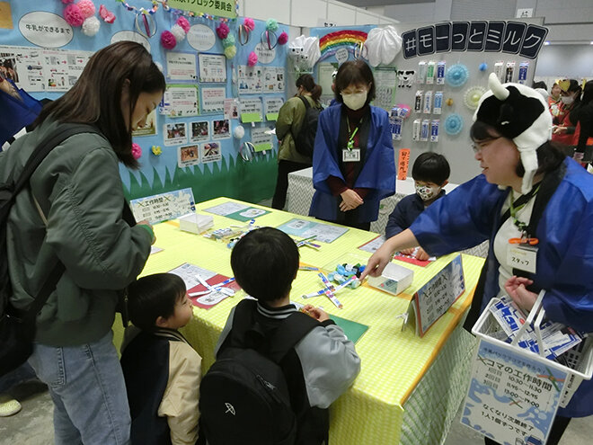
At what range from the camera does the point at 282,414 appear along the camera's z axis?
94cm

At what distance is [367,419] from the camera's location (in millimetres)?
1055

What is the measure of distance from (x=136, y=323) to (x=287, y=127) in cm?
301

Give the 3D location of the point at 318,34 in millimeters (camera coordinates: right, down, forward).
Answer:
(246, -2096, 4570)

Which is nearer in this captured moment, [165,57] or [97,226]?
[97,226]

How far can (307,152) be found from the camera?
13.1ft

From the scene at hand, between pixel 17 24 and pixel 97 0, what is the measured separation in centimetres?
60

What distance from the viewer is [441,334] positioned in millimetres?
1293

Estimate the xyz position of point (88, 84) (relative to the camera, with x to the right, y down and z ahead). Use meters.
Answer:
(-0.49, -0.33, 0.97)

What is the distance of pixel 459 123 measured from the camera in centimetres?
392

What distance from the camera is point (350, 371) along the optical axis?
1016 mm

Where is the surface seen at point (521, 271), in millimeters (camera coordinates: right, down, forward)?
(600, 129, 1091)

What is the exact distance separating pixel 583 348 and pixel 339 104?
162 centimetres

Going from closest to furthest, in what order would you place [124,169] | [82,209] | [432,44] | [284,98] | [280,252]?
[82,209] < [280,252] < [124,169] < [432,44] < [284,98]

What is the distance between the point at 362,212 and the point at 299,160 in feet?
6.01

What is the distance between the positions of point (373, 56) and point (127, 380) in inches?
150

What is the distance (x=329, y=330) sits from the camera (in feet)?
3.49

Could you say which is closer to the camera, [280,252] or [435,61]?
[280,252]

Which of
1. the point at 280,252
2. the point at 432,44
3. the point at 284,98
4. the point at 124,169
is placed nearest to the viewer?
the point at 280,252

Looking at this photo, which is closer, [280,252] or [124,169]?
[280,252]

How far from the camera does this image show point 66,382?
102 centimetres

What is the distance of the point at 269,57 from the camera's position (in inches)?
177

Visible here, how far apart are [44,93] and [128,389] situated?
228 cm
